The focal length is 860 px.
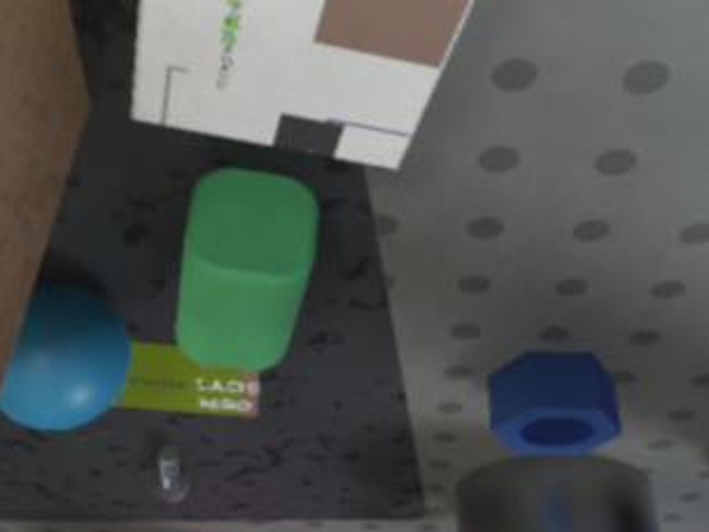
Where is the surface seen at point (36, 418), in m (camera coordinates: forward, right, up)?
(0.249, -0.090, -0.043)

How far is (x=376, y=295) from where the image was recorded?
268 mm

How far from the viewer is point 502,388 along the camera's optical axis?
0.300m

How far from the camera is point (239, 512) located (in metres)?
0.444

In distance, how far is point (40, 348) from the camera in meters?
0.242

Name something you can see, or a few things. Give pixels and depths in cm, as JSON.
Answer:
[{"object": "card", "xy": [185, 383], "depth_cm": 32.3}, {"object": "nut", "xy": [553, 395], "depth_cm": 28.6}, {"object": "ball", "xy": [66, 360], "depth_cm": 24.3}, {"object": "plug", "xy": [246, 267], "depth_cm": 20.2}, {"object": "bolt", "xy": [171, 477], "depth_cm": 37.4}]

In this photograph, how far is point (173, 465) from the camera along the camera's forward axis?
0.365 meters

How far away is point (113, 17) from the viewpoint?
17.9 centimetres

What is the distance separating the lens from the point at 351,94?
0.515 ft

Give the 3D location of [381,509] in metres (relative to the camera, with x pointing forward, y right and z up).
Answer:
(0.433, 0.013, -0.118)

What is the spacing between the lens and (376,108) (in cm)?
16.0

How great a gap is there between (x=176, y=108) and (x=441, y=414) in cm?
20.9
